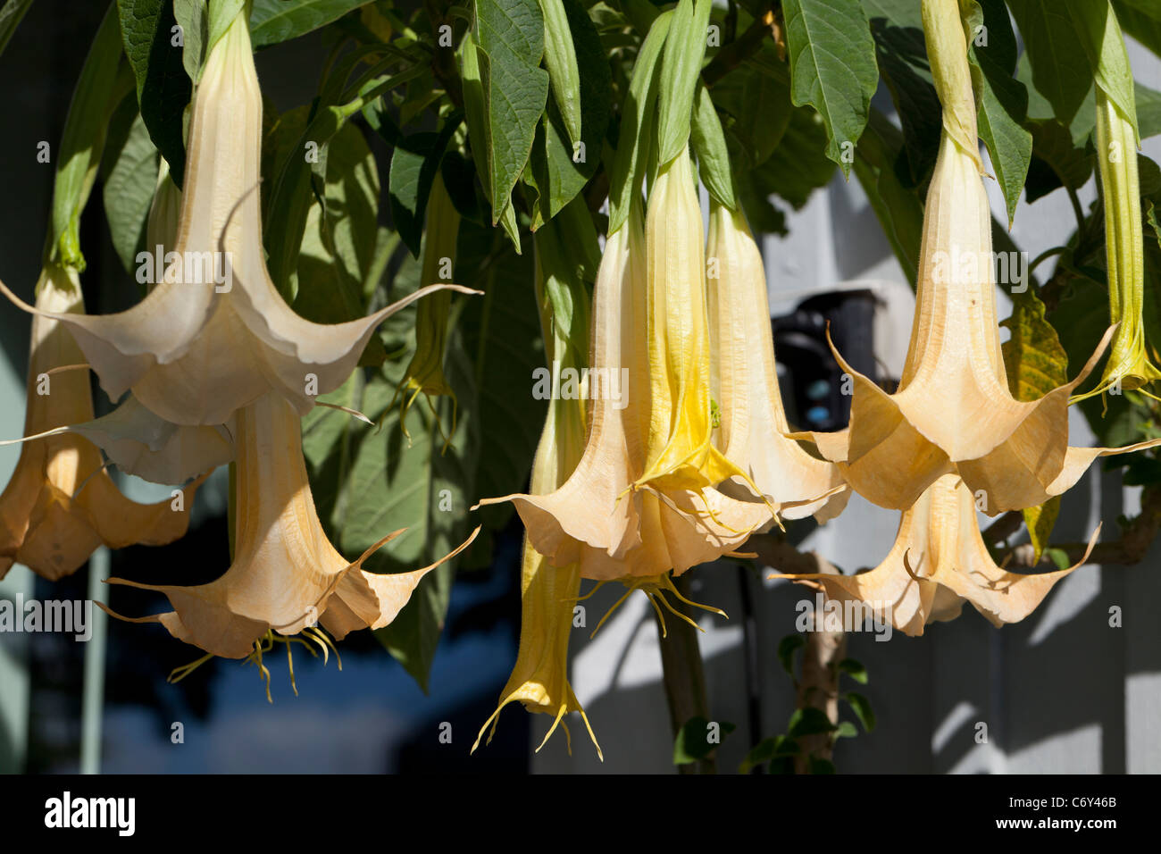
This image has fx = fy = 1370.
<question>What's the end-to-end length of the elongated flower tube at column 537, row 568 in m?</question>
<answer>Based on the photo, the length of the elongated flower tube at column 537, row 568 is estimated at 0.243 metres.</answer>
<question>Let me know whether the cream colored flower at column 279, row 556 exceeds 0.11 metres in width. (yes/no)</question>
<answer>yes</answer>
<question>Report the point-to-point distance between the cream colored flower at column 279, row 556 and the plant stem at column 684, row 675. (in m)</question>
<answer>Straight-line distance, the cream colored flower at column 279, row 556 to the plant stem at column 684, row 675: 0.366 metres.</answer>
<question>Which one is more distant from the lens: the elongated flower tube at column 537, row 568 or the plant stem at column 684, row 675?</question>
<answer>Of the elongated flower tube at column 537, row 568 and the plant stem at column 684, row 675, the more remote from the camera is the plant stem.</answer>
